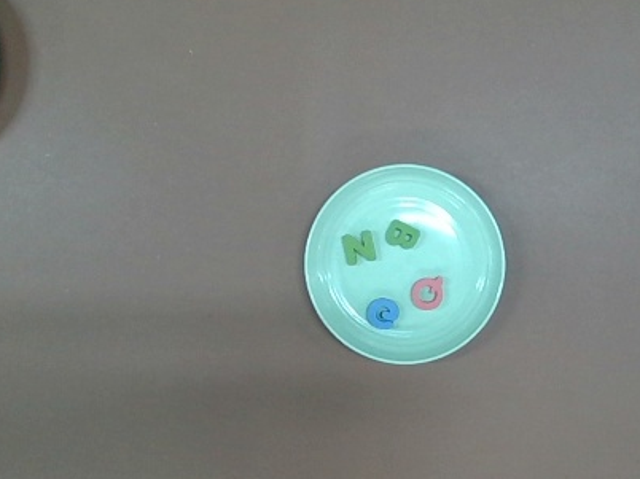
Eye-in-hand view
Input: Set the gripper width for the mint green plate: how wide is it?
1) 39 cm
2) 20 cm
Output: 2) 20 cm
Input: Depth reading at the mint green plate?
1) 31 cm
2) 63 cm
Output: 2) 63 cm
